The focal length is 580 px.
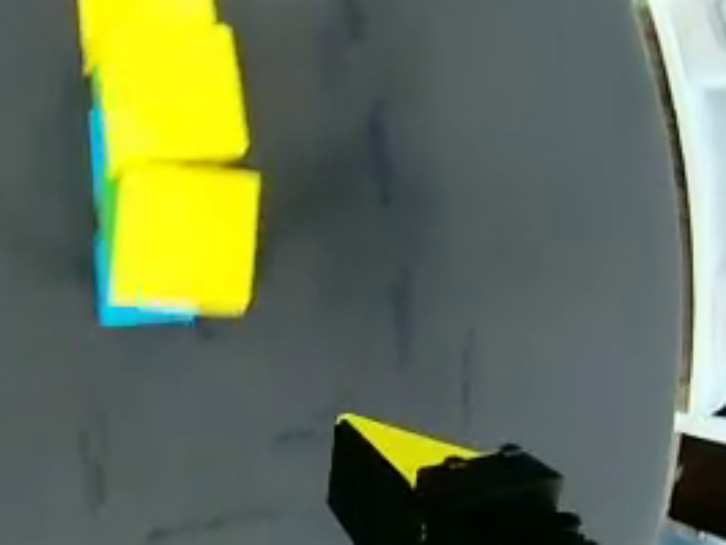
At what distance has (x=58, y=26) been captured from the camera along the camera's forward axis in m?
0.181

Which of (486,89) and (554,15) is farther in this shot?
(554,15)

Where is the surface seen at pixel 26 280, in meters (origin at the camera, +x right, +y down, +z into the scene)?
(-0.117, 0.004, 0.179)

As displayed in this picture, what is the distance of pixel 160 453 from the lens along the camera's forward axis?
202 millimetres

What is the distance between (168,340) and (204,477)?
5.7 centimetres

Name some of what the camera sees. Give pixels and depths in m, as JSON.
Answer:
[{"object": "yellow cubes", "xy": [160, 108], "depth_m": 0.116}]

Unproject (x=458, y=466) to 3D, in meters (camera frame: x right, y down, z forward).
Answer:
(0.016, 0.029, 0.085)

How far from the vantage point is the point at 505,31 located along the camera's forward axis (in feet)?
0.883

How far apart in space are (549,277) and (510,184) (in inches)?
1.96

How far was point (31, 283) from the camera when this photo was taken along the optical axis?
0.180 meters

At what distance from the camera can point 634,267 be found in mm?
310

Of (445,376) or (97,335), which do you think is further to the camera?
(445,376)

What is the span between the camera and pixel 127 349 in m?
0.196

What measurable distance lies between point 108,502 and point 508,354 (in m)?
0.185

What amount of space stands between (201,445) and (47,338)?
71mm

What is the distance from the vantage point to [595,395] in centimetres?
30.0

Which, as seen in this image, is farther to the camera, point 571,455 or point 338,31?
point 571,455

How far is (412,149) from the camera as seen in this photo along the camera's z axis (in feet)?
0.802
